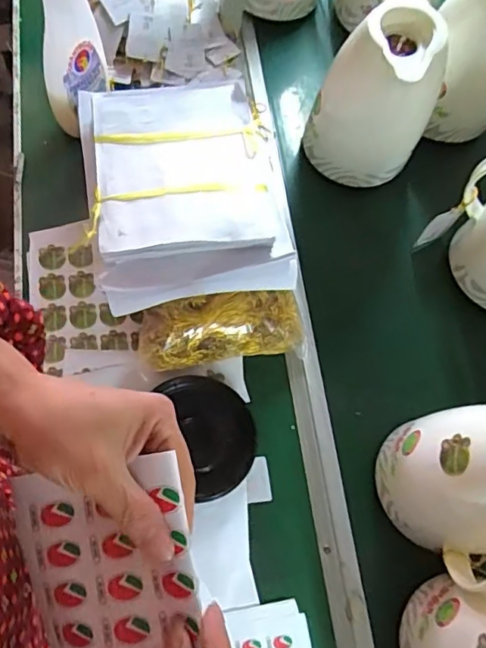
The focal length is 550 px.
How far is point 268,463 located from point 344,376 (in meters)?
0.15

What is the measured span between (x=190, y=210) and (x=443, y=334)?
0.34 metres

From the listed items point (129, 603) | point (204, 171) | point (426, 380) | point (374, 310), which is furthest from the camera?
point (374, 310)

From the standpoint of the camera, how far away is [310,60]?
90.7cm

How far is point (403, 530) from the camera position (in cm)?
61.0

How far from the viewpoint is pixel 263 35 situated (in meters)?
0.82

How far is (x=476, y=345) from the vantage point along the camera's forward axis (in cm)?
75.5

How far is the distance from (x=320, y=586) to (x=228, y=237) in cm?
39.0

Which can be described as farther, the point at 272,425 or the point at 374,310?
the point at 374,310

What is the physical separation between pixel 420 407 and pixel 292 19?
581 millimetres

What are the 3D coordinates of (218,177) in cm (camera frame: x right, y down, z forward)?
(-2.9, -15.9, 59.8)

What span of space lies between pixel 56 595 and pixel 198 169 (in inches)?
17.58

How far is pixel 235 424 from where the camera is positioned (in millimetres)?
640

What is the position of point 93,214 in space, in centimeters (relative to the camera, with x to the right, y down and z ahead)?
(-16.3, -11.8, 57.8)

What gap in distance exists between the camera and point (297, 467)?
0.64 meters

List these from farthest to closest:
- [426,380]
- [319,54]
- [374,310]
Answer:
1. [319,54]
2. [374,310]
3. [426,380]

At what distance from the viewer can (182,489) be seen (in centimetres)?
29.1

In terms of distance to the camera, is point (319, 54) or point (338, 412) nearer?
point (338, 412)

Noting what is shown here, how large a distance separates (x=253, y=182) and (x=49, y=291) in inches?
11.16

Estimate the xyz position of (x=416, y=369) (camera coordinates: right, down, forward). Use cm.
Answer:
(20.3, 5.5, 67.6)

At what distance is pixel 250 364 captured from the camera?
66.9 centimetres

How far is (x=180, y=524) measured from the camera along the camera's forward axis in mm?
286

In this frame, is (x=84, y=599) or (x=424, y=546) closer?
(x=84, y=599)
